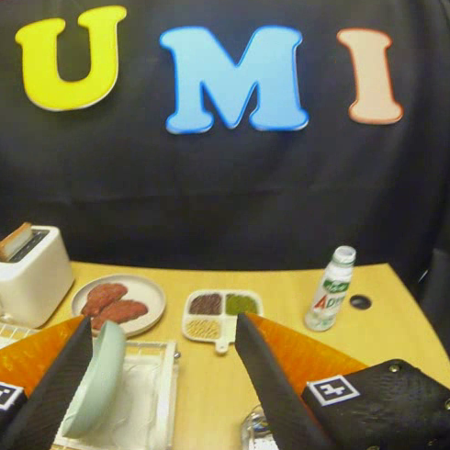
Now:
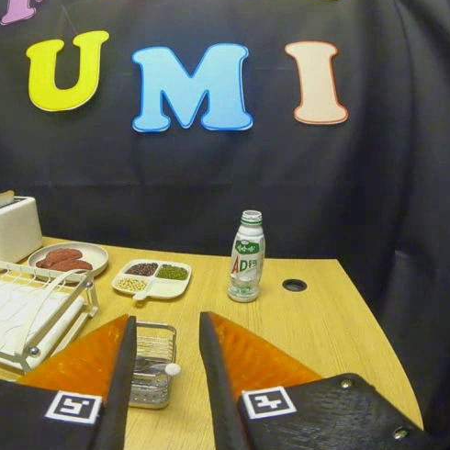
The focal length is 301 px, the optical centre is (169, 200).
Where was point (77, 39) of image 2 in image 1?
[83, 18]
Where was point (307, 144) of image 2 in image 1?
[359, 145]
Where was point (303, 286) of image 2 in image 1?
[368, 302]
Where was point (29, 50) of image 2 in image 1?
[20, 34]
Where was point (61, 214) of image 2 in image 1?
[84, 232]
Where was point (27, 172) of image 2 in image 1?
[36, 186]
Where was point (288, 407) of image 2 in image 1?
on the gripper
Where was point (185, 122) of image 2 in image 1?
[232, 121]
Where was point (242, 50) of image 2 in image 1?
[295, 35]
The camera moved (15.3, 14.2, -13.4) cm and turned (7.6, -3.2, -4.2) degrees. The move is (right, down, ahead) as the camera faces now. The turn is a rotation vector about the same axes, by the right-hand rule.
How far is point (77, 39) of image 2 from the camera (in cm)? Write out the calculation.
Same point in image 1: (83, 18)
Lens distortion: too large to triangulate
Depth by eye ≈ 82.4 cm
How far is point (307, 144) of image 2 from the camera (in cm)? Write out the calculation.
Same point in image 1: (359, 145)
Lens distortion: too large to triangulate
Depth by eye ≈ 77.4 cm
